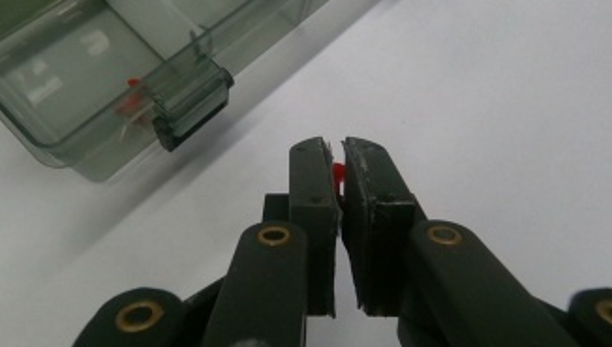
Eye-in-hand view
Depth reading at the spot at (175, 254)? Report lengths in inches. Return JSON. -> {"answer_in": 5.2}
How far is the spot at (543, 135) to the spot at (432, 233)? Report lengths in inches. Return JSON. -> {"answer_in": 5.1}
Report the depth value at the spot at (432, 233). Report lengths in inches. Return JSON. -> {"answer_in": 2.9}
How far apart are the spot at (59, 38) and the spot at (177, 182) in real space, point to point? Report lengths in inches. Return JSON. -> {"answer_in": 2.7}
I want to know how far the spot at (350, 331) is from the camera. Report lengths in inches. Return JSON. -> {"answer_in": 5.4}
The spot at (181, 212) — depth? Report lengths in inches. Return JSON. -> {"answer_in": 5.4}
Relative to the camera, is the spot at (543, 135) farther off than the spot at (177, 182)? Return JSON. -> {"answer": true}
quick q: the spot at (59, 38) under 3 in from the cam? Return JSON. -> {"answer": false}
